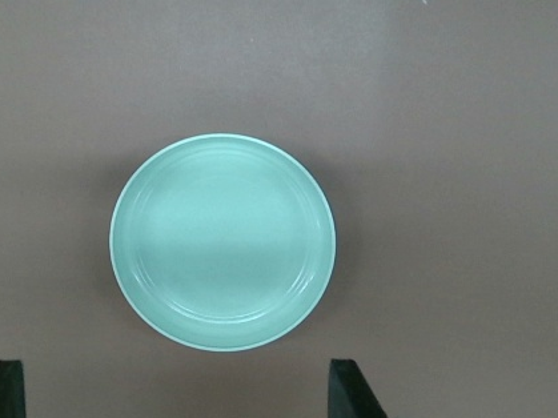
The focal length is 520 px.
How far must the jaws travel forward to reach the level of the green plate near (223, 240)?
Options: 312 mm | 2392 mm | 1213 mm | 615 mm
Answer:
312 mm
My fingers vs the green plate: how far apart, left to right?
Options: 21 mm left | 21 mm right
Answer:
21 mm right
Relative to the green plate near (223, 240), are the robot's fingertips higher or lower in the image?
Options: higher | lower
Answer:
lower
